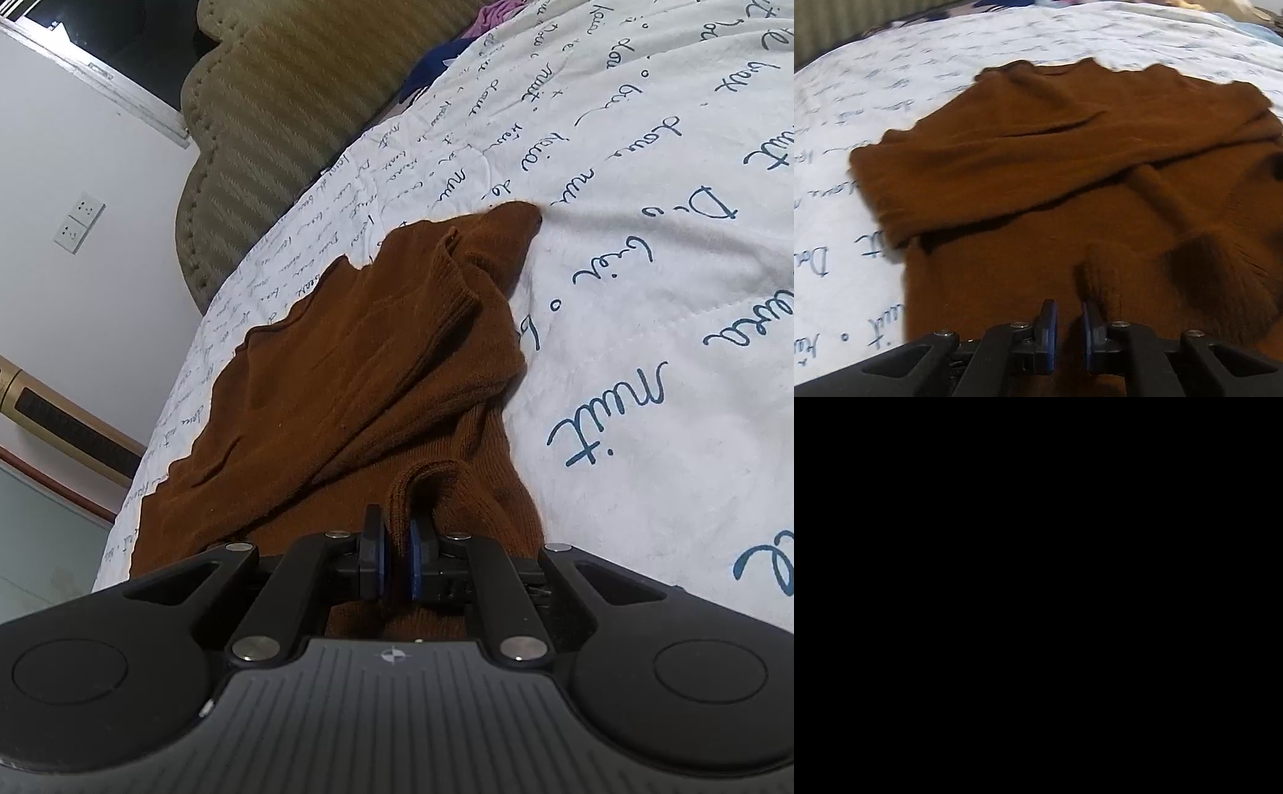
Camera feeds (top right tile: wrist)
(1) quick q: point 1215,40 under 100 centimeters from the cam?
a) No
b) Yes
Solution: b
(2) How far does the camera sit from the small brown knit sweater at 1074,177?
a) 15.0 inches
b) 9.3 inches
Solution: b
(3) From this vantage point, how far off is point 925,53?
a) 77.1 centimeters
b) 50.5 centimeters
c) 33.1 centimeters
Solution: b
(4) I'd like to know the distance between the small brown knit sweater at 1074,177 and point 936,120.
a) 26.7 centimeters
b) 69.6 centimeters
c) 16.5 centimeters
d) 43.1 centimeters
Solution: c
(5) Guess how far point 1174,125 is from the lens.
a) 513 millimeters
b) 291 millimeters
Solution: b
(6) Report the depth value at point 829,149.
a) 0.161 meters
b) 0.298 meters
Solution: b
